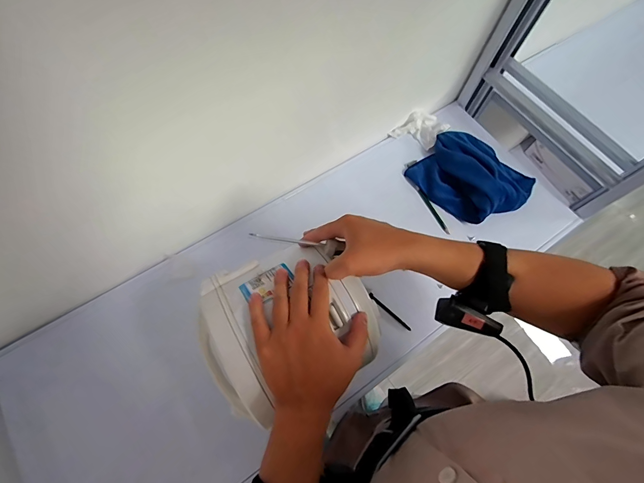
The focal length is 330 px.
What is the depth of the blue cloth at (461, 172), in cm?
70.8
